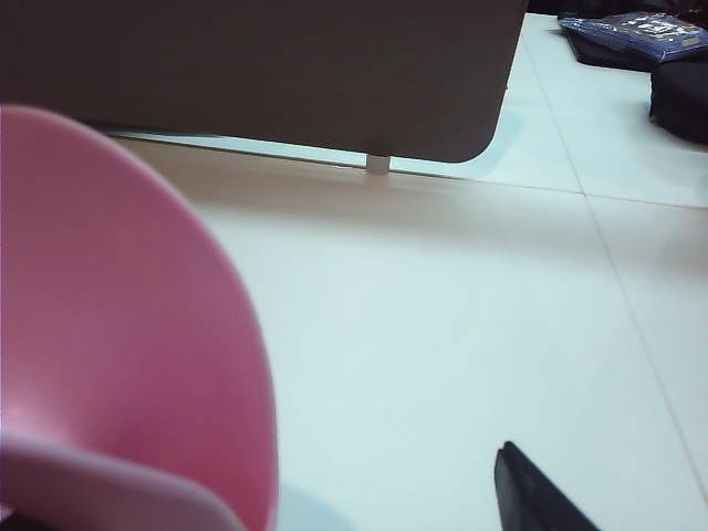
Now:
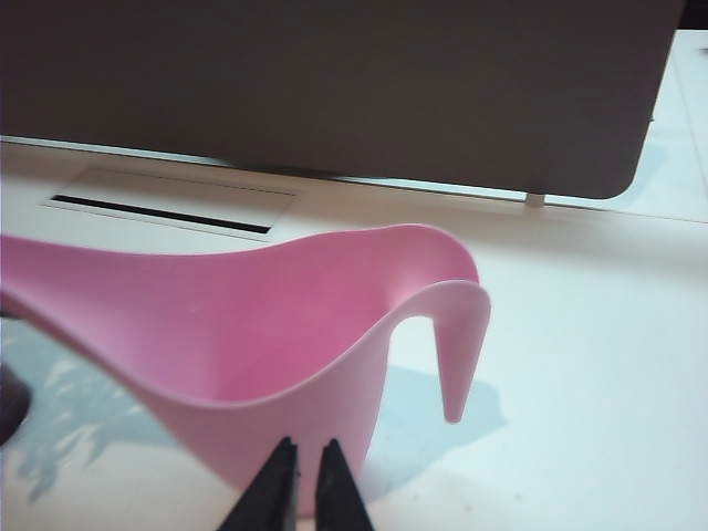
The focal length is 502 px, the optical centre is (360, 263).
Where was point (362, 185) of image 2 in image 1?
[150, 143]
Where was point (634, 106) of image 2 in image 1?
[496, 31]
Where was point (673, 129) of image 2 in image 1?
[528, 99]
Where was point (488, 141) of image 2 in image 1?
[315, 76]
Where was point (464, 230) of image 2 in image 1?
[287, 200]
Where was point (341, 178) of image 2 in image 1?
[120, 133]
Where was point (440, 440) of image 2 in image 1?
out of view
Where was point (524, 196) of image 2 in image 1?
[365, 160]
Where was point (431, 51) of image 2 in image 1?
out of view
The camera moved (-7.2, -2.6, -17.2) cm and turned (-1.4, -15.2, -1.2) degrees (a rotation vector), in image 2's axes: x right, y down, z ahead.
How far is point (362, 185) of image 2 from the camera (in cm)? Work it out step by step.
Same point in image 1: (150, 143)
Lens distortion: small
Without the rotation = (150, 143) rotated by (1.4, 15.2, 1.2) degrees = (296, 136)
Shift in x = 296 − 362 = -66 px
Pixels from centre = 296 − 360 = -64 px
Depth = (focal length × move right − pixels from centre × move ahead) / shift = (502 × (-7.2) − (-64) × (-17.2)) / (-66) = (-3614.4 − 1100.8) / (-66) = -4715.2 / (-66) = 71.4 cm
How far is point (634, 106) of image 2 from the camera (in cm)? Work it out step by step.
Same point in image 1: (496, 31)
Lens distortion: small
Without the rotation = (496, 31) rotated by (1.4, 15.2, 1.2) degrees = (663, -9)
Shift in y = -9 − 106 = -115 px
Pixels from centre = -9 − 263 = -272 px
Depth = (focal length × move down − pixels from centre × move ahead) / shift = (502 × (-2.6) − (-272) × (-17.2)) / (-115) = (-1305.2 − 4678.4) / (-115) = -5983.6 / (-115) = 52.0 cm
